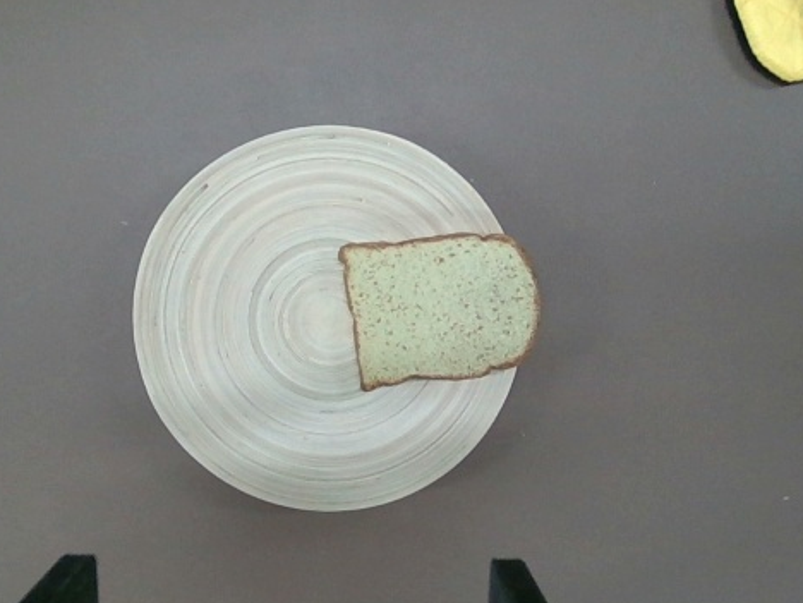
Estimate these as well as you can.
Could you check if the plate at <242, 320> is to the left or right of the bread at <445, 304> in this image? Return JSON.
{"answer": "left"}
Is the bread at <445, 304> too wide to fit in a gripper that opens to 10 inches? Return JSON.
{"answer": false}
